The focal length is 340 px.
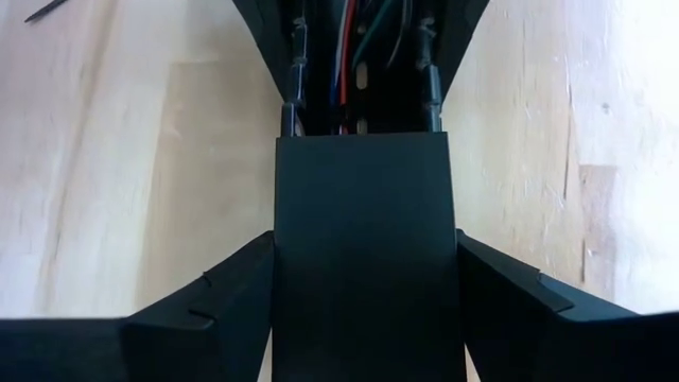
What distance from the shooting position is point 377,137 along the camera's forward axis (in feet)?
0.319

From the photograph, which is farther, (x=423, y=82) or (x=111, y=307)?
(x=111, y=307)

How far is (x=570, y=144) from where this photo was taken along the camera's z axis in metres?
0.142

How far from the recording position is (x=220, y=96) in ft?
0.511

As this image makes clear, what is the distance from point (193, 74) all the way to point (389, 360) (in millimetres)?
144

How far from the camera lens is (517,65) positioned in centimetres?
15.1

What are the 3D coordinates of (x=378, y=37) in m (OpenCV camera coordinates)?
(0.013, -0.055, 0.123)

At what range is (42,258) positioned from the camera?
14.5cm

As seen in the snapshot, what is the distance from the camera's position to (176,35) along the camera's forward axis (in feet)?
0.538

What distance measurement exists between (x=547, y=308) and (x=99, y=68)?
19.9 cm

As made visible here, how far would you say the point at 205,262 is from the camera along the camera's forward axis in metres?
0.141

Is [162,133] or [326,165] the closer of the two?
[326,165]

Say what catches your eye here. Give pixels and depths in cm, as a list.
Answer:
- flat lid (365,264): 9.1 cm

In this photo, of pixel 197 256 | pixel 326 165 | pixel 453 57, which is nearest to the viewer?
pixel 326 165

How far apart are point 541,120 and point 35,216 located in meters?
0.221

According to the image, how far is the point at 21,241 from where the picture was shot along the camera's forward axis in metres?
0.147

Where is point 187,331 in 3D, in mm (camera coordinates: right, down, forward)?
(-23, 21, 53)
